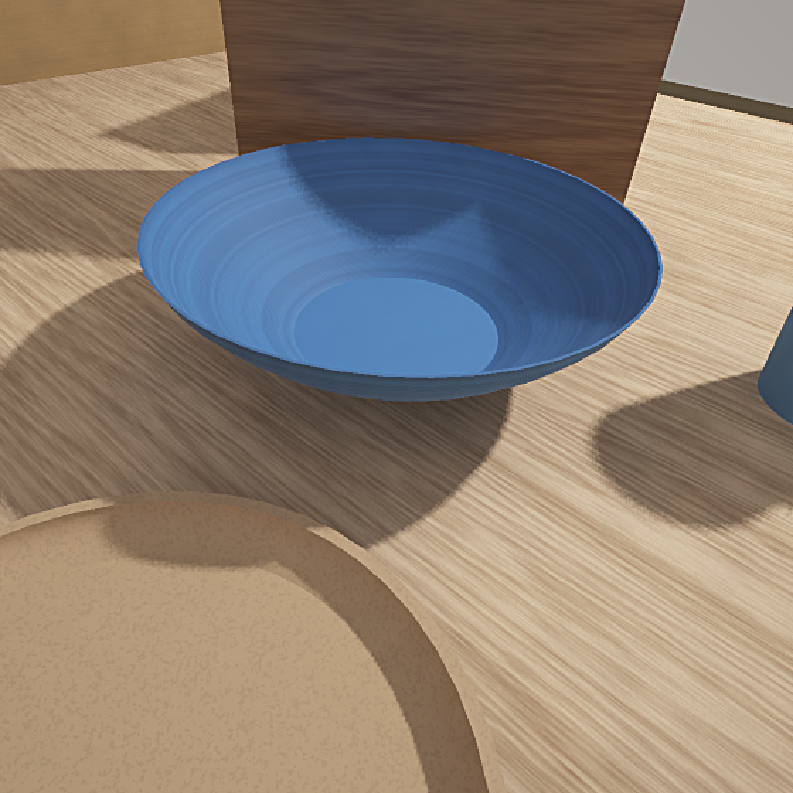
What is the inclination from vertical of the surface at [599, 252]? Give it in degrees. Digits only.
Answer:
42
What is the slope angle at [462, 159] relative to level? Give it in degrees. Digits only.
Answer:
62
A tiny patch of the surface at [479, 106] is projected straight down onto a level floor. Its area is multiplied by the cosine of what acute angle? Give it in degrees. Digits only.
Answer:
90
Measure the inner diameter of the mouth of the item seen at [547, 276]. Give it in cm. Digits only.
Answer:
19.4
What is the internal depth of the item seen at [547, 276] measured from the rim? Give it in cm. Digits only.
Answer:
5.1
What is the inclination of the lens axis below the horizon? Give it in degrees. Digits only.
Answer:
41
